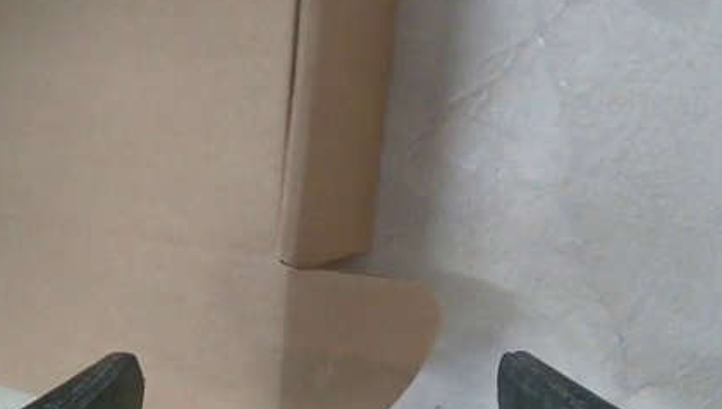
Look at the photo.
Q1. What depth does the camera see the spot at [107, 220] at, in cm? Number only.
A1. 18.8

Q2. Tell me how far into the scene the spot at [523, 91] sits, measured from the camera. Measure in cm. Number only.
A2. 20.1

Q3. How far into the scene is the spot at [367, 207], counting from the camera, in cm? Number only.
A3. 21.0

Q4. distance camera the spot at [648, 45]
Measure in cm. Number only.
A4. 19.0

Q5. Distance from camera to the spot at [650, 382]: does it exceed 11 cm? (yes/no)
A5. Yes

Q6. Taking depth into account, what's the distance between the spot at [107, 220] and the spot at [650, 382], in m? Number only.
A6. 0.145

